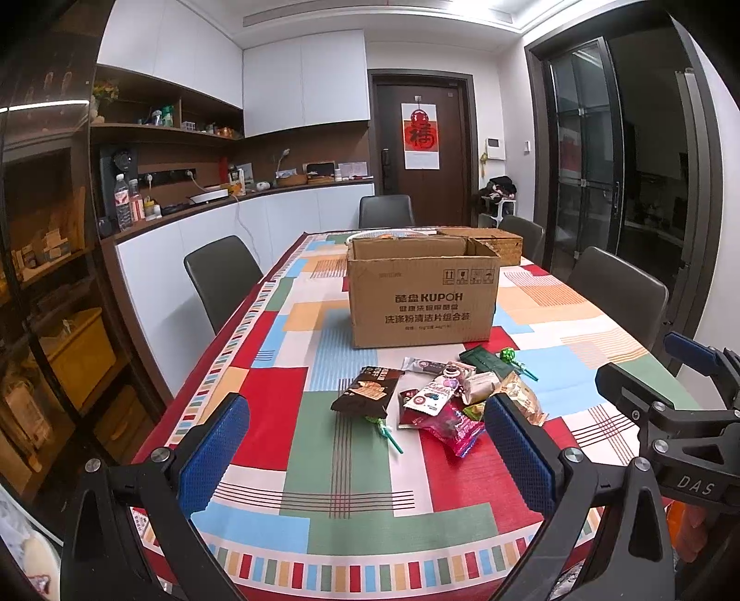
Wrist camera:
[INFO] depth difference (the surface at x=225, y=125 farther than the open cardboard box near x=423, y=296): 1.48 metres
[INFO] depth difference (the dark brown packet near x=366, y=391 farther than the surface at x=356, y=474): 0.06 metres
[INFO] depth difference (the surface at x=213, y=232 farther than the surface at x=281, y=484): 1.08 metres
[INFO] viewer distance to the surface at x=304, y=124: 1.80 metres
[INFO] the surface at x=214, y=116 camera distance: 1.61 metres
